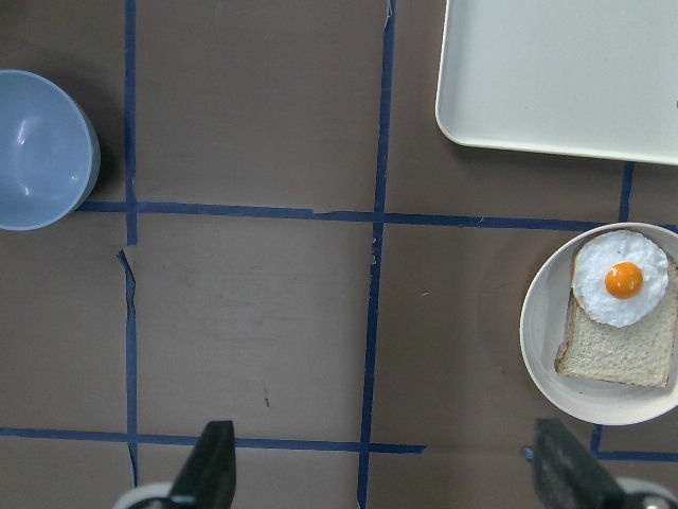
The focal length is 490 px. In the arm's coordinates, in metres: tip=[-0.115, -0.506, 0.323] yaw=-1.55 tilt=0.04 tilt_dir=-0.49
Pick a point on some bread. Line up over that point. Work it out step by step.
Bread: pixel (631, 354)
Going straight down, the gripper lands at: (351, 287)
Error right in the image ≈ 0.276 m
Error up in the image ≈ -0.070 m
Image right, in the arm's axes = (cos(yaw), sin(yaw)) = (cos(-1.55), sin(-1.55)) = (0.021, -1.000)
Image up, in the arm's axes = (-sin(yaw), cos(yaw)) = (1.000, 0.021)
Move = error right · image right + error up · image up = 0.276 · (0.021, -1.000) + (-0.070) · (1.000, 0.021) = (-0.064, -0.277) m
Goal = tip + move = (-0.115, -0.506) + (-0.064, -0.277) = (-0.179, -0.783) m
Length of the move = √((-0.064)² + (-0.277)²) = 0.284 m
Lined up before the move (within 0.02 m)? 0.284 ≥ 0.02, so no
